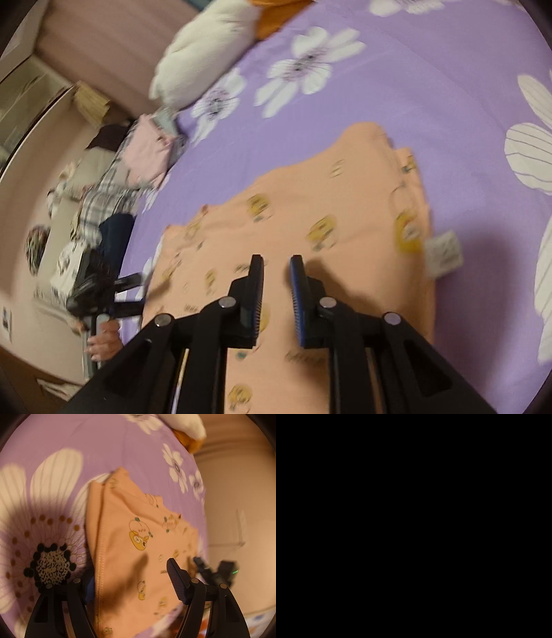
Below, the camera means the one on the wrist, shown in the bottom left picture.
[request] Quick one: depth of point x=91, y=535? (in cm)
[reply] About 9.6 cm
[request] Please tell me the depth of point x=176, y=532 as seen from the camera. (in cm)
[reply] About 23.2 cm
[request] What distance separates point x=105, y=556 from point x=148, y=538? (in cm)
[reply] About 7.6 cm
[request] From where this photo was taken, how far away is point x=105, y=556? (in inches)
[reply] About 3.9 in
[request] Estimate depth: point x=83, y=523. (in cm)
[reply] About 9.7 cm
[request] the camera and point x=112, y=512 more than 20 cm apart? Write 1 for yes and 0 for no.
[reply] 0
